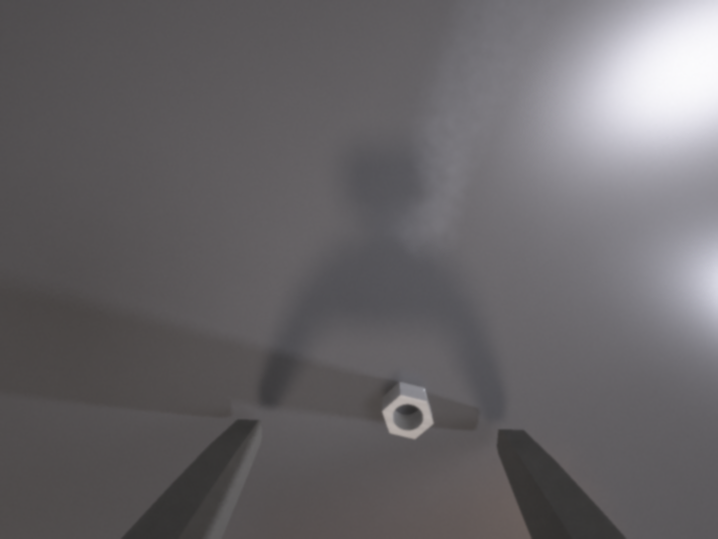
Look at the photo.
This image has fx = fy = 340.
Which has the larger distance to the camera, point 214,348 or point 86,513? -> Point 86,513
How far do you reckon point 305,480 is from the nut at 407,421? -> 1.7 inches
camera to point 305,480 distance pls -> 4.4 inches
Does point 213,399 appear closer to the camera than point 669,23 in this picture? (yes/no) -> No
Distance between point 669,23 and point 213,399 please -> 6.0 inches
